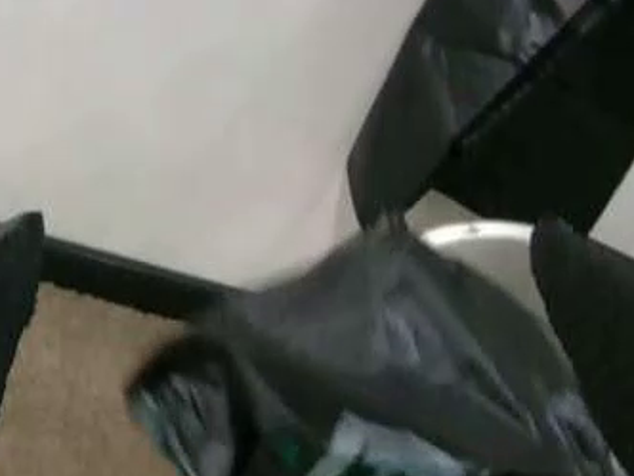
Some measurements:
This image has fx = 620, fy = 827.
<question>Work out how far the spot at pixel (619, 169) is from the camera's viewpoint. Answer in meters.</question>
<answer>It's about 0.590 m away.</answer>
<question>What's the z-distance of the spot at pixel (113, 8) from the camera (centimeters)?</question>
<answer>Close to 52.1 cm.</answer>
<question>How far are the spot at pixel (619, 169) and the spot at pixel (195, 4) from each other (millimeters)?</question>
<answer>The distance is about 394 mm.</answer>
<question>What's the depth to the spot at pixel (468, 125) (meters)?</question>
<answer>Close to 0.496 m.</answer>
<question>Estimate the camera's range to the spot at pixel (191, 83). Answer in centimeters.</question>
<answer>Approximately 56.1 cm.</answer>
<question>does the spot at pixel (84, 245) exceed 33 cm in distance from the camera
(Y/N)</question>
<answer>Y</answer>
